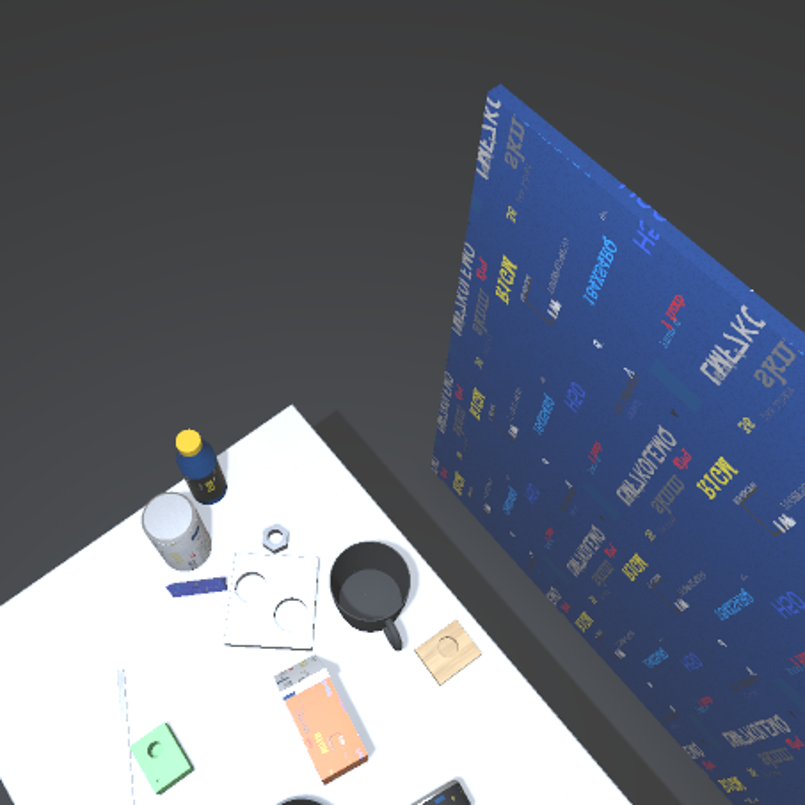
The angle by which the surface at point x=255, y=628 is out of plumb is 90 deg.
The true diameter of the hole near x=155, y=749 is 2 centimetres.
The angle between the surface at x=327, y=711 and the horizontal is 0 deg.
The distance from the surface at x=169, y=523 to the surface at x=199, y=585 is 10 centimetres.
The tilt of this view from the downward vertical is 27 deg.
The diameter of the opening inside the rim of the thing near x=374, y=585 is 9 centimetres.
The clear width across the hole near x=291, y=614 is 4 centimetres.
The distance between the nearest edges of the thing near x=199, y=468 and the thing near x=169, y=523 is 3 centimetres.
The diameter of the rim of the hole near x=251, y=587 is 4 centimetres.
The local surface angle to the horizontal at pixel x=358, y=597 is 0 deg.
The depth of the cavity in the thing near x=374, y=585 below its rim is 9 centimetres.
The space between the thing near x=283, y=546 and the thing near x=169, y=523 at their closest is 7 centimetres.
